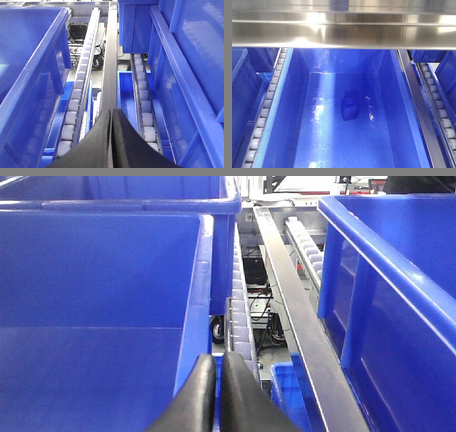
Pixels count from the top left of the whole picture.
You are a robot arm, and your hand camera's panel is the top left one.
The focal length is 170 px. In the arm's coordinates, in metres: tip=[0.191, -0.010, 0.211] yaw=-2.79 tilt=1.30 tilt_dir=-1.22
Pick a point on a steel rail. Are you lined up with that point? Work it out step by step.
Steel rail: at (110, 63)
Where the gripper would land, going straight down: (110, 160)
Gap right in the picture ≈ 0.000 m
Gap up in the picture ≈ 0.351 m
Picture right, in the arm's axes = (cos(yaw), sin(yaw)) = (cos(-2.79), sin(-2.79)) = (-0.939, -0.344)
Picture up, in the arm's axes = (-sin(yaw), cos(yaw)) = (0.344, -0.939)
Move = gap right × picture right + gap up × picture up = 0.000 × (-0.939, -0.344) + 0.351 × (0.344, -0.939) = (0.121, -0.330) m
Target = tip + move = (0.191, -0.010) + (0.121, -0.330) = (0.312, -0.340) m
Distance to move = √(0.121² + (-0.330)²) = 0.351 m
Lined up (within 0.02 m)? 0.351 ≥ 0.02, so no
